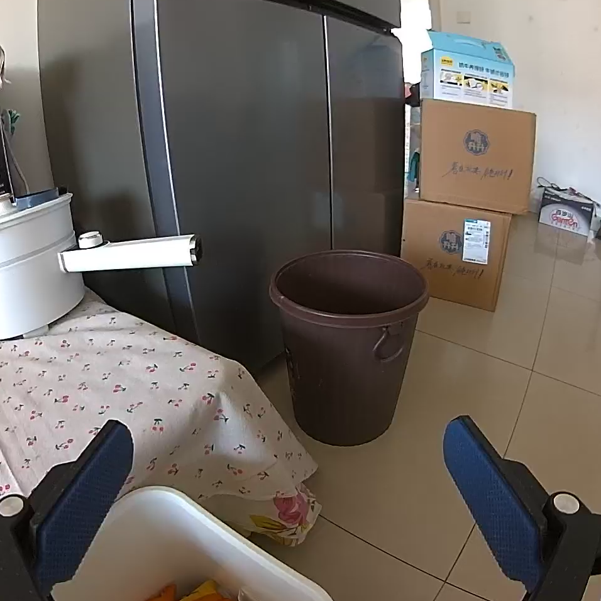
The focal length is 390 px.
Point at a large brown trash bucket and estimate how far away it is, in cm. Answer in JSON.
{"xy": [350, 341], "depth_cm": 53.5}
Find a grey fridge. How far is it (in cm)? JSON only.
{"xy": [234, 121], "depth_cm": 56.8}
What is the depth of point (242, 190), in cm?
63.5
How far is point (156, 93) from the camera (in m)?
0.462
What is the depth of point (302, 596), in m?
0.239
